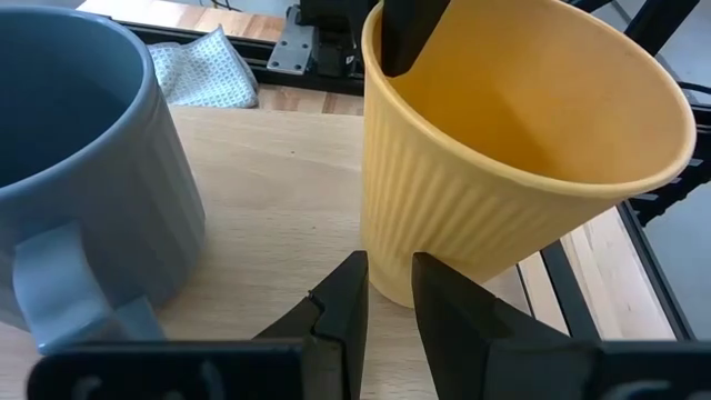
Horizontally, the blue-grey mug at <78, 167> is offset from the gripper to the left.
